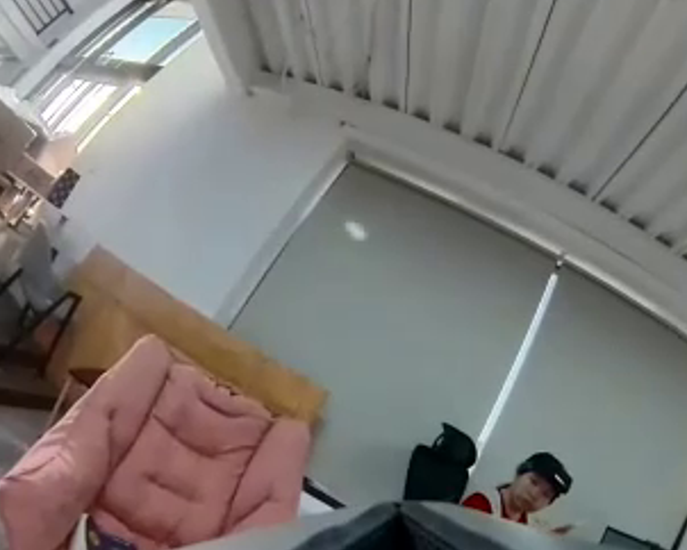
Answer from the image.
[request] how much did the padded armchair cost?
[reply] can't tell from the photo
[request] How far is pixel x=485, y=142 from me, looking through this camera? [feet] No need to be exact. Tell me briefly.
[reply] Seen from the camera, pixel x=485, y=142 lies at a depth of 6 feet.
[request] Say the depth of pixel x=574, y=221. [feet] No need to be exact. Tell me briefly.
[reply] Pixel x=574, y=221 appears at a camera distance of 6 feet.
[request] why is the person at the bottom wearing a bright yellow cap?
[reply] the cap is actually a dark, blackish color, not bright yellow.
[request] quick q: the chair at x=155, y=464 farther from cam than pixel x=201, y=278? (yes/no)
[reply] no
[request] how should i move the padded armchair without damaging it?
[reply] lift it by the frame, don't drag it
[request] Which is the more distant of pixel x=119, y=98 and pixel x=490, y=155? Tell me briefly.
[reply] Comparing pixel x=119, y=98 with pixel x=490, y=155, the object at greater depth is pixel x=119, y=98.
